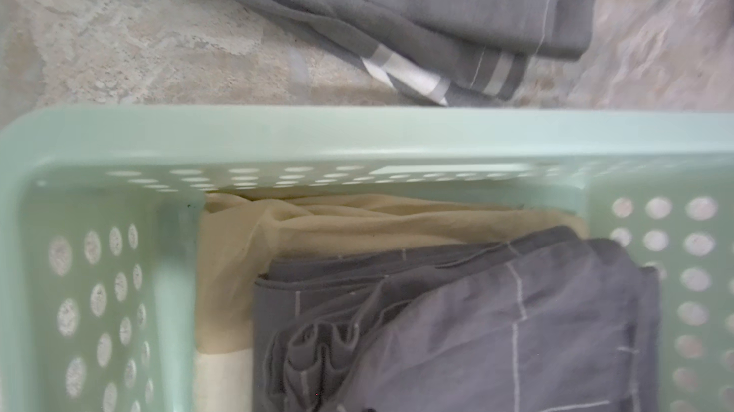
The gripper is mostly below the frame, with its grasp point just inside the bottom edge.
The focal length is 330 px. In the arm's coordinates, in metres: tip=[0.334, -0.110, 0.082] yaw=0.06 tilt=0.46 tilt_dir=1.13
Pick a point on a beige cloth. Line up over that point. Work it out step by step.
Beige cloth: pixel (324, 227)
Where the gripper would land: (328, 411)
Offset right in the image ~ 0.009 m
Offset up in the image ~ 0.046 m
Image right, in the arm's axes = (cos(yaw), sin(yaw)) = (cos(0.06), sin(0.06)) = (0.998, 0.060)
Image up, in the arm's axes = (-sin(yaw), cos(yaw)) = (-0.060, 0.998)
Move = offset right * image right + offset up * image up = 0.009 * (0.998, 0.060) + 0.046 * (-0.060, 0.998) = (0.006, 0.046) m
Target = tip + move = (0.334, -0.110) + (0.006, 0.046) = (0.340, -0.064) m
Length of the move = sqrt(0.006**2 + 0.046**2) = 0.046 m
Already lined up (within 0.02 m)? 0.046 >= 0.02, so no
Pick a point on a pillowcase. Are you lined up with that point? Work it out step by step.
Pillowcase: pixel (503, 356)
Where the gripper would land: (328, 411)
Offset right in the image ~ 0.065 m
Offset up in the image ~ 0.004 m
Image right, in the arm's axes = (cos(yaw), sin(yaw)) = (cos(0.06), sin(0.06)) = (0.998, 0.060)
Image up, in the arm's axes = (-sin(yaw), cos(yaw)) = (-0.060, 0.998)
Move = offset right * image right + offset up * image up = 0.065 * (0.998, 0.060) + 0.004 * (-0.060, 0.998) = (0.065, 0.008) m
Target = tip + move = (0.334, -0.110) + (0.065, 0.008) = (0.399, -0.102) m
Length of the move = sqrt(0.065**2 + 0.008**2) = 0.065 m
Lined up (within 0.02 m)? 0.065 >= 0.02, so no
